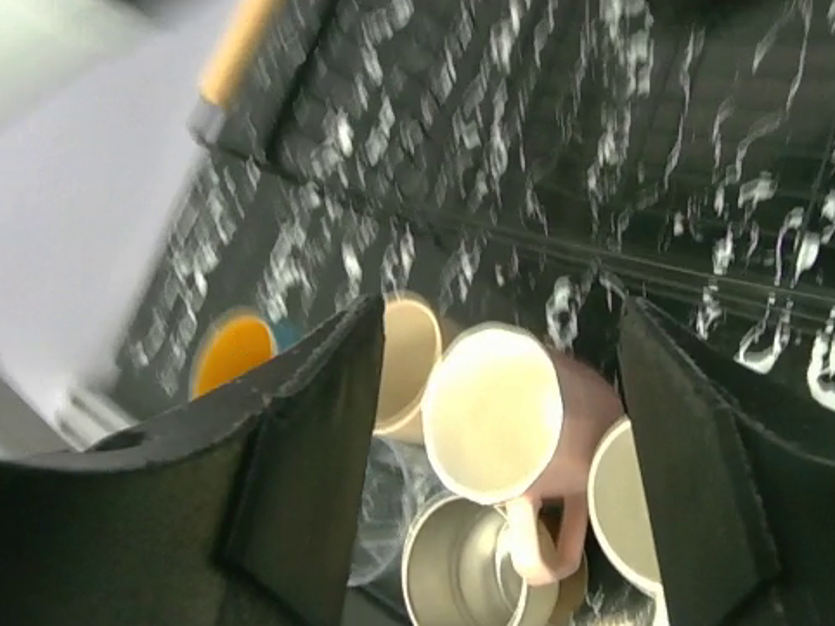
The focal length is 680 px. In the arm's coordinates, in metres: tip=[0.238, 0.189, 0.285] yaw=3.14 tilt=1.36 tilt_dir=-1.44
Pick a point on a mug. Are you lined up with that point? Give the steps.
Mug: at (518, 415)
Going straight down, the gripper lands at: (784, 450)
Gap right in the picture ~ -0.102 m
Gap up in the picture ~ 0.014 m
Picture right, in the arm's axes = (cos(yaw), sin(yaw)) = (cos(3.14), sin(3.14)) = (-1.000, 0.002)
Picture up, in the arm's axes = (-sin(yaw), cos(yaw)) = (-0.002, -1.000)
Move = gap right * picture right + gap up * picture up = -0.102 * (-1.000, 0.002) + 0.014 * (-0.002, -1.000) = (0.102, -0.014) m
Target = tip + move = (0.238, 0.189) + (0.102, -0.014) = (0.340, 0.175) m
Distance to move = sqrt(0.102**2 + (-0.014)**2) = 0.103 m
Lined up (within 0.02 m)? 0.103 >= 0.02, so no
